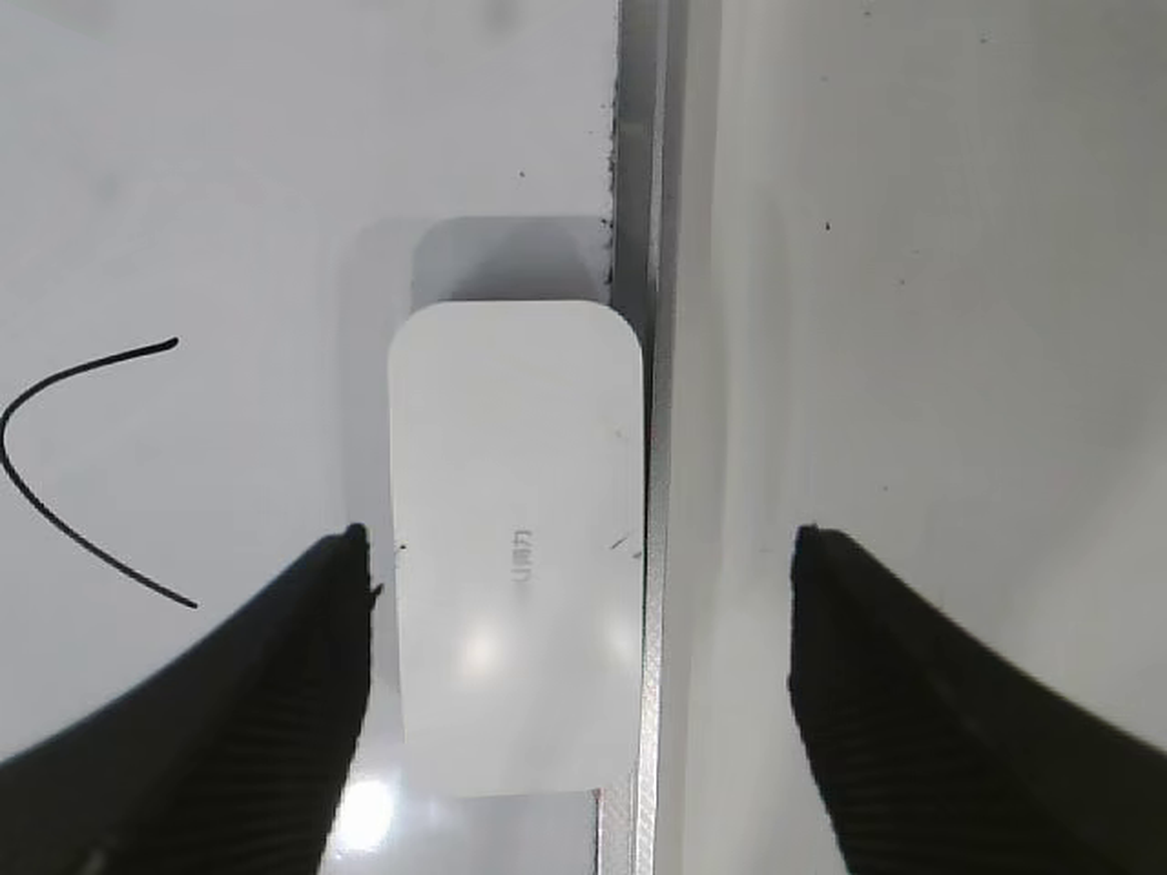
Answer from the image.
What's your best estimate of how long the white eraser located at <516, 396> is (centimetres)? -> 13.4 centimetres
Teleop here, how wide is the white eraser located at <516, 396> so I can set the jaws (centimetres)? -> 6.5 centimetres
